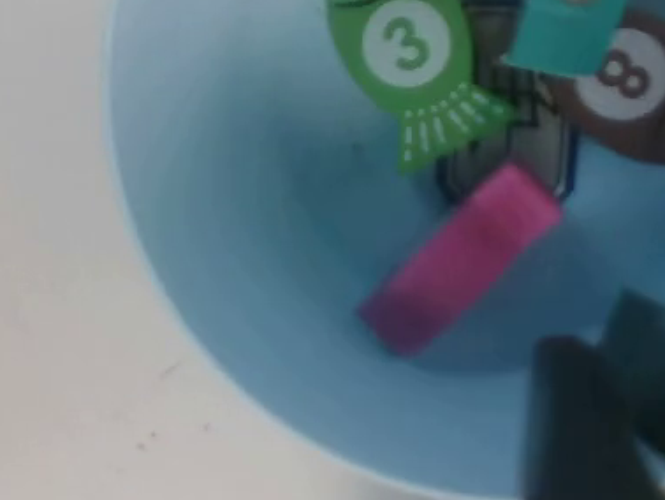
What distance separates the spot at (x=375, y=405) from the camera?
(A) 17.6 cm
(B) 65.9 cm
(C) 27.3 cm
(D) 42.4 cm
A
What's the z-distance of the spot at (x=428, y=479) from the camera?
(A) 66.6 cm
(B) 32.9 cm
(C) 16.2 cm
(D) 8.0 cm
C
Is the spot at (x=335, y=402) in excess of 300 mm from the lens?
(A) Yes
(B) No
B
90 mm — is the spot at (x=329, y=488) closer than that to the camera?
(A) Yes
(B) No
B
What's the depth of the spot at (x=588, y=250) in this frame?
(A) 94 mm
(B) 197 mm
B
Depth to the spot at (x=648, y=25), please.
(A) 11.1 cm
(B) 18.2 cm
B
